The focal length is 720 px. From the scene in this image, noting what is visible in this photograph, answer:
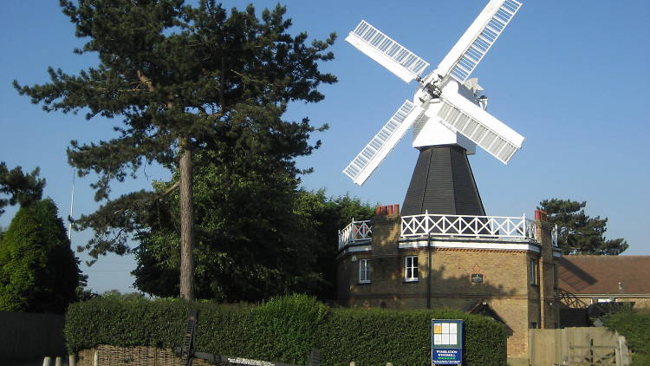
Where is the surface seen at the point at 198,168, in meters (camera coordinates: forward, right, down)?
(31.72, -5.55, -0.63)

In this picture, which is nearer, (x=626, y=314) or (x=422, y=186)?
(x=626, y=314)

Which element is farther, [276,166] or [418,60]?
[418,60]

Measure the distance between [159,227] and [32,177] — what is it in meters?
5.36

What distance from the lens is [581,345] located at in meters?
26.5

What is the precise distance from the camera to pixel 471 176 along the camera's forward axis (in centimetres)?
3541

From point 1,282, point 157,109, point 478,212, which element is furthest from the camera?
point 478,212

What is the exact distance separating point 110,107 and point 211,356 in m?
8.61

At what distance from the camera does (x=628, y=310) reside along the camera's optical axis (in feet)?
84.3

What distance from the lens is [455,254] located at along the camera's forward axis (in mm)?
32938

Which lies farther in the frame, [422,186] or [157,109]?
[422,186]

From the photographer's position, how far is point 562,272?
50.5m

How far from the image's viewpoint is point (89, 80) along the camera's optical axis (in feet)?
78.2

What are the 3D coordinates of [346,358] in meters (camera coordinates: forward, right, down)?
(23.11, 0.68, 5.63)

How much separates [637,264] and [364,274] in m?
24.9

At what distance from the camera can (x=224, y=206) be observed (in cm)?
3081

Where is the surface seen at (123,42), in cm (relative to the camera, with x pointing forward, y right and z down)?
(2297, -642, -446)

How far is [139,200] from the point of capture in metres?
24.5

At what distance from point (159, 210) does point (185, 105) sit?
3.96 meters

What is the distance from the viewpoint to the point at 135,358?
23875 millimetres

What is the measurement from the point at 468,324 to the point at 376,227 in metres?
12.0

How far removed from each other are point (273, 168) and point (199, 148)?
268 cm

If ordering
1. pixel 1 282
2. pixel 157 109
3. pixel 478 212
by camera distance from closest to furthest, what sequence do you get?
pixel 157 109, pixel 1 282, pixel 478 212
